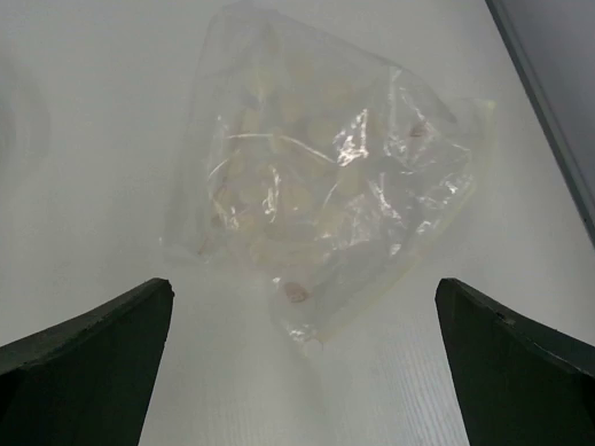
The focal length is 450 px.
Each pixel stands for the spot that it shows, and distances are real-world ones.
Kindly provide the distance between pixel (518, 189) and pixel (56, 142).
=> around 19.0 inches
depth of pixel (24, 28)
=> around 21.8 inches
dist pixel (119, 292) to pixel (24, 28)?
=> around 14.5 inches
Is pixel (91, 232) less than 13 inches out from the lens?
=> no
